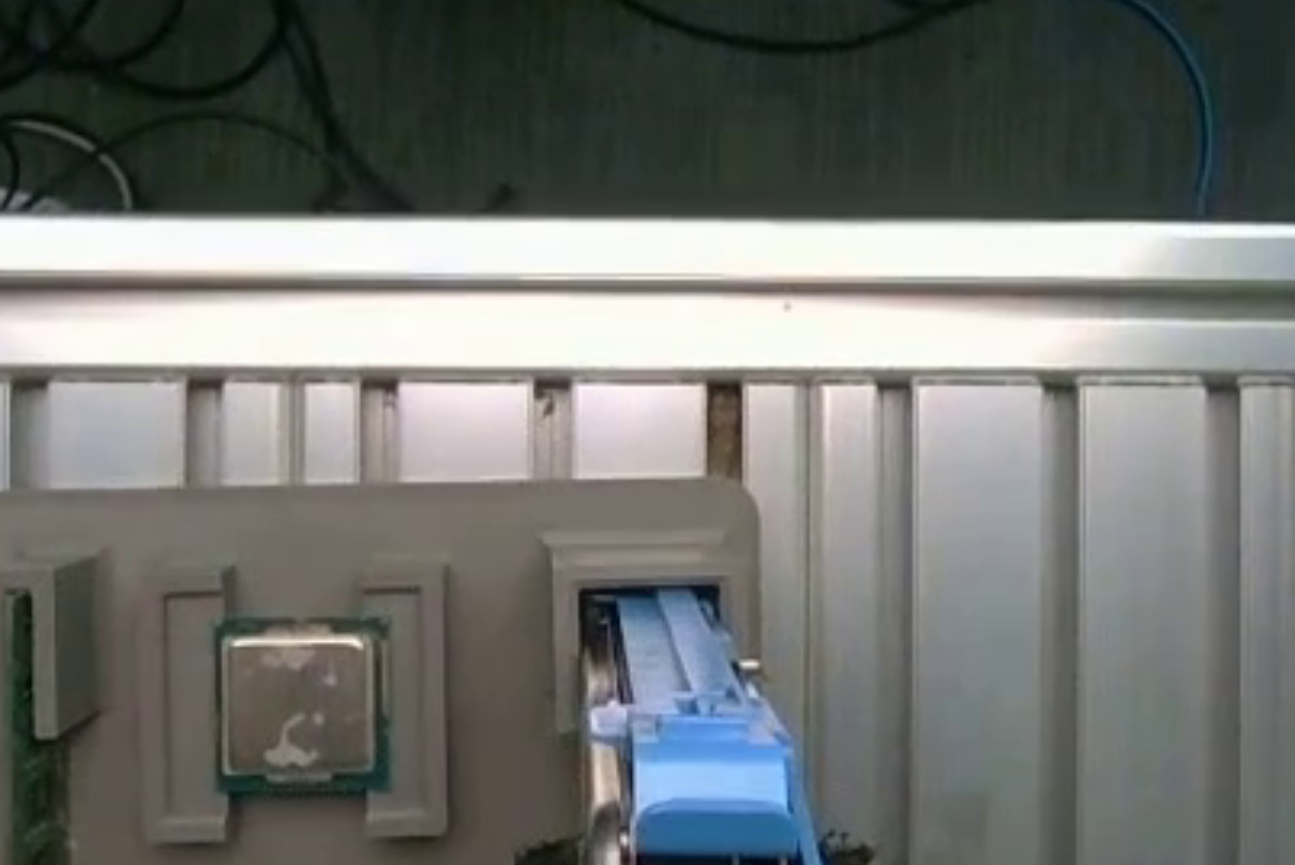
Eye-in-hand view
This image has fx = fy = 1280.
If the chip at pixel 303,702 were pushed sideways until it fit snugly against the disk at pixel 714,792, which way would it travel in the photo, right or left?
Right
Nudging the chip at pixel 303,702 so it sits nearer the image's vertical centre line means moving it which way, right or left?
Right
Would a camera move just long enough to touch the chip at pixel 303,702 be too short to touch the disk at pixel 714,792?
No
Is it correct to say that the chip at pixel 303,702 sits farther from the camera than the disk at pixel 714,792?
Yes
